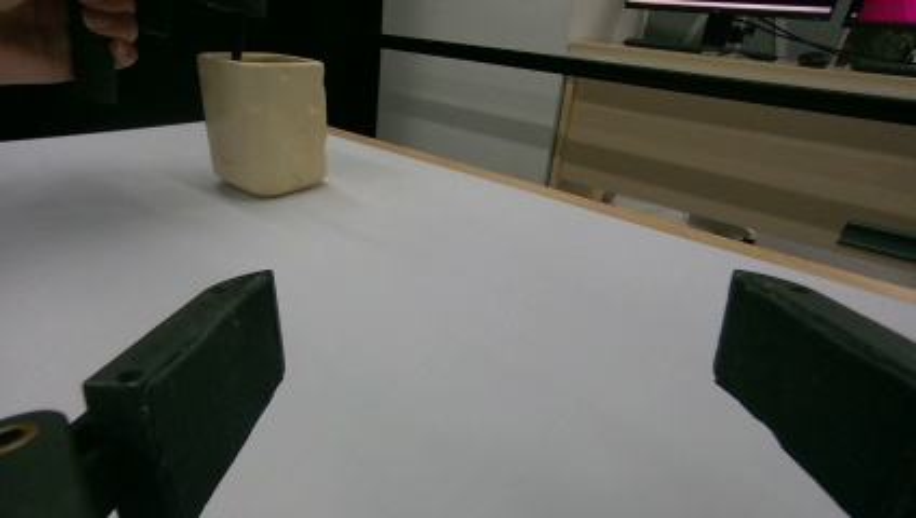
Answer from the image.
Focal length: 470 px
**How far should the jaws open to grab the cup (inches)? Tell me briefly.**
Best guess: 3.9 inches.

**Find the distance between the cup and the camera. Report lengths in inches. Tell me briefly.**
I'd estimate 14.7 inches.

